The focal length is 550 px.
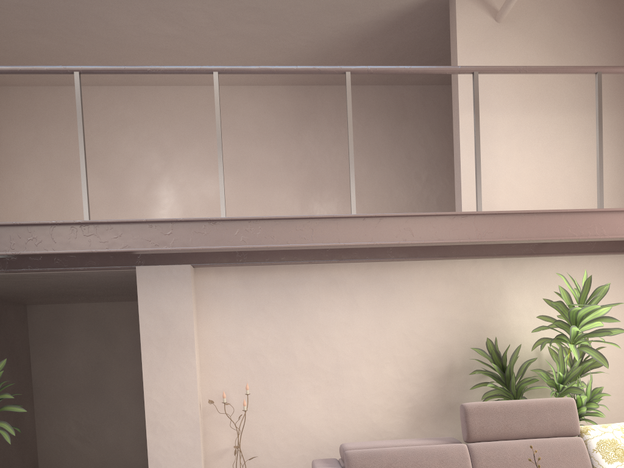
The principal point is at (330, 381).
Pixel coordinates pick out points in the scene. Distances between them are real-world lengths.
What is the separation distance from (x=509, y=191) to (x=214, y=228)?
2525mm

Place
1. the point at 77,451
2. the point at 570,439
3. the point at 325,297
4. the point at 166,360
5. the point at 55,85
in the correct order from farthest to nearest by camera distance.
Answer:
1. the point at 77,451
2. the point at 55,85
3. the point at 325,297
4. the point at 166,360
5. the point at 570,439

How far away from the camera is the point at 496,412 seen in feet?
12.0

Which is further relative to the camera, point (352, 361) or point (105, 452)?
point (105, 452)

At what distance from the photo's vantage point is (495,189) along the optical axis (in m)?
4.60

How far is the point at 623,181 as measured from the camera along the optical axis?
4691 millimetres

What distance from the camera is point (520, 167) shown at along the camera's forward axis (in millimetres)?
4604

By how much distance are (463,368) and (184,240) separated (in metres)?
2.40

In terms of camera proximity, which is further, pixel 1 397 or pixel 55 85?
pixel 55 85

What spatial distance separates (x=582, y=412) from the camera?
4.05 meters

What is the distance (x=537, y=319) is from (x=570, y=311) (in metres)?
0.74

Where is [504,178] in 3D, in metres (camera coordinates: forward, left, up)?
(4.60, -1.44, 1.69)

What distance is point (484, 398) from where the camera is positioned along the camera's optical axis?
4.43 m

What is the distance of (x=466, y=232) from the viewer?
3.78m

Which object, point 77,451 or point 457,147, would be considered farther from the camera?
point 77,451

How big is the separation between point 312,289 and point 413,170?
269 cm

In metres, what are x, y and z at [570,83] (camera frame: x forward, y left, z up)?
(4.61, -2.00, 2.48)

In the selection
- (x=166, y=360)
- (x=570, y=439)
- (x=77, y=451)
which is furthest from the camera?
(x=77, y=451)

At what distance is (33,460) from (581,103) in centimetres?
674

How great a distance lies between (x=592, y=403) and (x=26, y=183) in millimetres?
5924

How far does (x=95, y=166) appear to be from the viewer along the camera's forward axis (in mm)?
5938

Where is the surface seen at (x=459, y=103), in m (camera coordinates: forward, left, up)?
(4.53, -1.05, 2.28)

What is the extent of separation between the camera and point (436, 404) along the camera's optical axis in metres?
4.55
